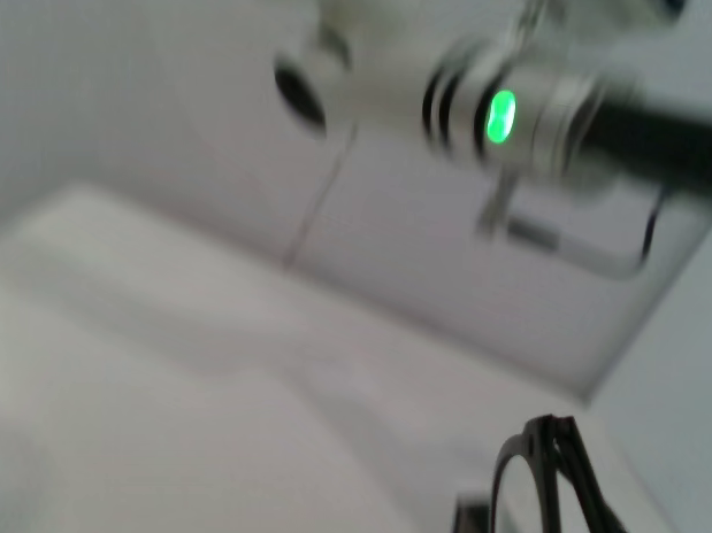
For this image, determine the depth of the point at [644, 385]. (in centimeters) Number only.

70

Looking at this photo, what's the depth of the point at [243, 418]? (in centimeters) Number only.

46

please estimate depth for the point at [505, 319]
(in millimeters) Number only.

738

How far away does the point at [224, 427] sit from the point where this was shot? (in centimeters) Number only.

44

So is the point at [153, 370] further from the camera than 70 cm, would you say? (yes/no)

no

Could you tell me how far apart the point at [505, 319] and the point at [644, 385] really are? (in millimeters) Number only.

149

